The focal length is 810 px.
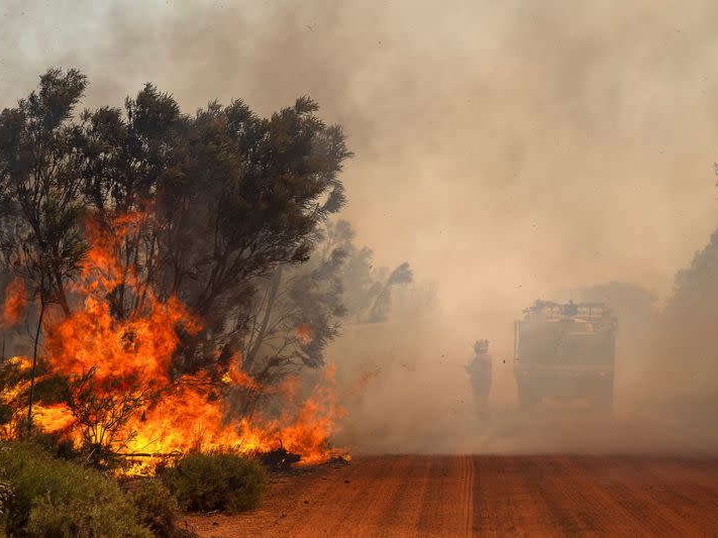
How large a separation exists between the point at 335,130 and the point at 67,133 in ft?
29.7

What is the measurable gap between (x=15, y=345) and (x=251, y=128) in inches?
721

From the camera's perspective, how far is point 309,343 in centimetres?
3027

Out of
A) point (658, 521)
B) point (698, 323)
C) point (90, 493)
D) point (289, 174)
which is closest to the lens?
point (90, 493)

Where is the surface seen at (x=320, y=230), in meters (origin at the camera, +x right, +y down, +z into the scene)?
(-1.68, -1.68, 35.27)

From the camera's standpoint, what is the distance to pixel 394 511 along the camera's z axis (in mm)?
13869

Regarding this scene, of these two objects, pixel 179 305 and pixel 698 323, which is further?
pixel 698 323

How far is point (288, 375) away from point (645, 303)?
5427 cm

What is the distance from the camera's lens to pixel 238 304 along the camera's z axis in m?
25.2

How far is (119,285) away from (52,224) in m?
4.68

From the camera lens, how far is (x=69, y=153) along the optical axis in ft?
70.2

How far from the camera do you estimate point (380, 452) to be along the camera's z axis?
76.5ft

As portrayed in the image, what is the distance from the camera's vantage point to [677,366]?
1778 inches

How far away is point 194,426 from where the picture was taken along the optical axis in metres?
20.1

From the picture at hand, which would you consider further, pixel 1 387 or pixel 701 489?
pixel 1 387

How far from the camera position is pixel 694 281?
55786mm

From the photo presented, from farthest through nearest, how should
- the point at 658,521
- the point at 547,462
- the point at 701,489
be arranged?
1. the point at 547,462
2. the point at 701,489
3. the point at 658,521

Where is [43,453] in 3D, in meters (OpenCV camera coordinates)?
(-4.68, 2.74, 12.03)

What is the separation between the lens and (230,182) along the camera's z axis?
73.6 ft

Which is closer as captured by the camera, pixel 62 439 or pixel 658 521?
pixel 658 521

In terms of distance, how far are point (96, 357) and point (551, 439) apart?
44.1 feet

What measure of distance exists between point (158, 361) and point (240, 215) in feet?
16.1

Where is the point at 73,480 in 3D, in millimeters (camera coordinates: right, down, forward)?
(-3548, 2633, 10054)
